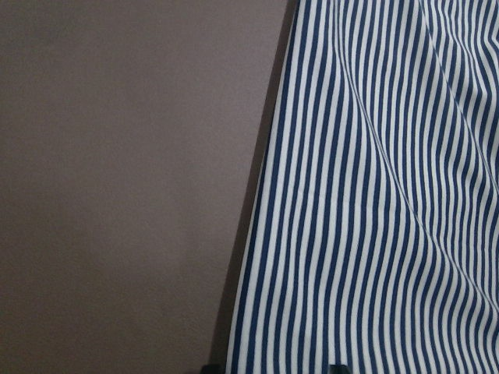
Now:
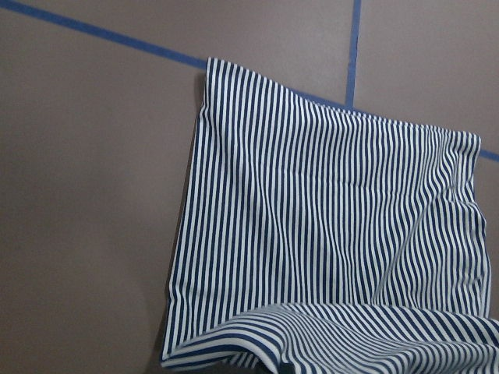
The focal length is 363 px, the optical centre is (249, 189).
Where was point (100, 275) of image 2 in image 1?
[109, 250]
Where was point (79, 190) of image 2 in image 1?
[88, 83]
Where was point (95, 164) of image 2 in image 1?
[122, 44]
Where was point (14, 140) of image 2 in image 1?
out of view
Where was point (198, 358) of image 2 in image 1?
out of view
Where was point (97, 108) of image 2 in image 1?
out of view
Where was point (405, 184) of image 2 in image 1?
out of view
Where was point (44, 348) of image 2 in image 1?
out of view
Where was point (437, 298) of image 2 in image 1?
out of view
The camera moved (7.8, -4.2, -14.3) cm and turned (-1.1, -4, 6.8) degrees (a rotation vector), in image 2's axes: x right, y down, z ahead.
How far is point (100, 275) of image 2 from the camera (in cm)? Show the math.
In image 1: (109, 250)
Lens distortion: small
Corrected for the turn = (109, 250) rotated by (1.1, 4, -6.8) degrees = (145, 256)
Disparity in x = 145 - 100 = 45 px
Pixels from centre = 145 - 249 = -104 px
Depth = (focal length × move right - pixels from centre × move ahead) / disparity = (363 × 7.8 - (-104) × (-14.3)) / 45 = (2831.4 - 1487.2) / 45 = 1344.2 / 45 = 29.9 cm
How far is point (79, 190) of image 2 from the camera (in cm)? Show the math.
In image 1: (88, 83)
Lens distortion: small
Corrected for the turn = (88, 83) rotated by (1.1, 4, -6.8) degrees = (105, 97)
Disparity in y = 97 - 190 = -93 px
Pixels from centre = 97 - 189 = -92 px
Depth = (focal length × move down - pixels from centre × move ahead) / disparity = (363 × (-4.2) - (-92) × (-14.3)) / (-93) = (-1524.6 - 1315.6) / (-93) = -2840.2 / (-93) = 30.5 cm
